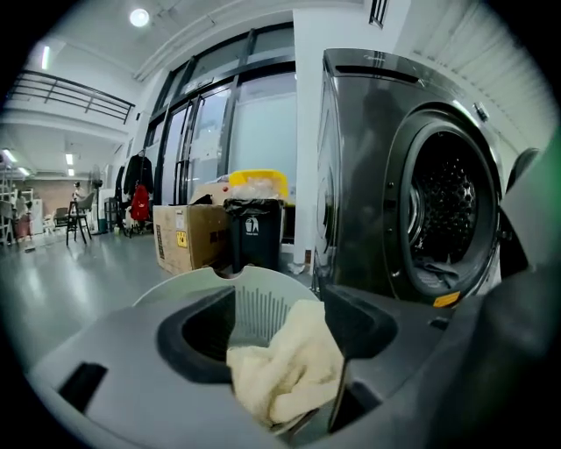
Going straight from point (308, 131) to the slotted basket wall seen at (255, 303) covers 48.2 inches.
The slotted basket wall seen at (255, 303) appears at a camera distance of 13.5 inches.
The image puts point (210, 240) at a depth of 31.5 inches.
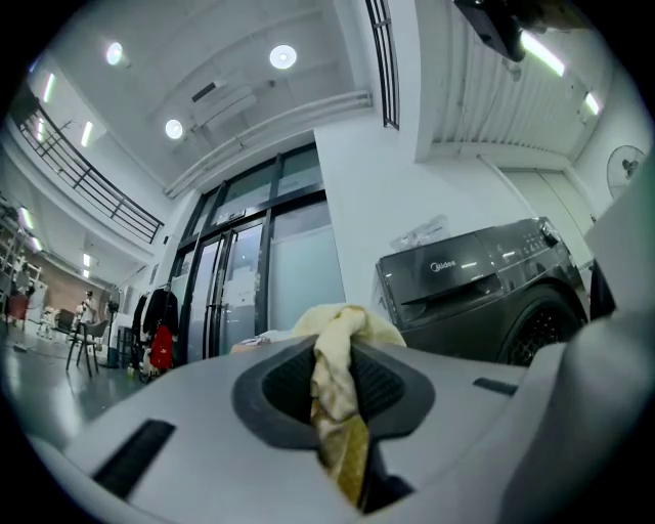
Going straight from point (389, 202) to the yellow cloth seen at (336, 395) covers 62.5 inches.
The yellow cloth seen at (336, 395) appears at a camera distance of 3.4 inches.
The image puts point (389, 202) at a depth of 55.4 inches.
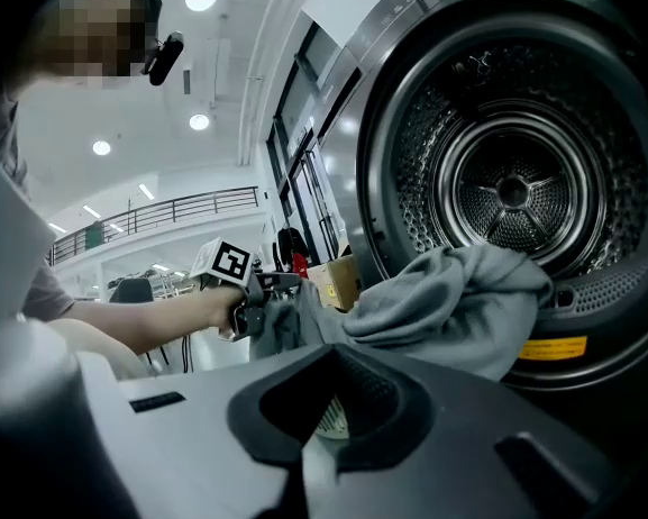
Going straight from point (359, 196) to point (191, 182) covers 248.8 inches.
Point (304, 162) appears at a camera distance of 110.6 inches.
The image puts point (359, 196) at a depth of 11.2 inches.
